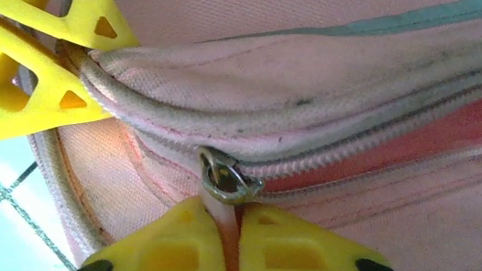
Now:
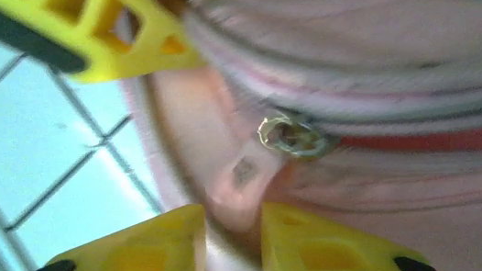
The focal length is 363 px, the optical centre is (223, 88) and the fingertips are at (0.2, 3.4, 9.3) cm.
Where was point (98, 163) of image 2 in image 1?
[0, 218]
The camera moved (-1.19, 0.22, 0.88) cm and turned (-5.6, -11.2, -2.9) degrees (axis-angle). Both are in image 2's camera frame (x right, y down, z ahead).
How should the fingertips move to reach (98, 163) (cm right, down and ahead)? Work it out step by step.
Same point in image 1: (0, 218)
Lens distortion: small, but the parallax is too slight for a reliable depth
Depth by eye ≈ 25.9 cm
Right of the camera = (x - centre x) * depth / focal length = (98 - 223) * 25.9 / 363 = -8.9 cm
Down from the camera = (y - centre y) * depth / focal length = (163 - 88) * 25.9 / 363 = 5.4 cm
From the fingertips = (right, down, depth) - fingertips = (-8.9, 5.4, 25.9) - (0.2, 3.4, 9.3) = (-9.1, 2.0, 16.6) cm
Between the fingers? no
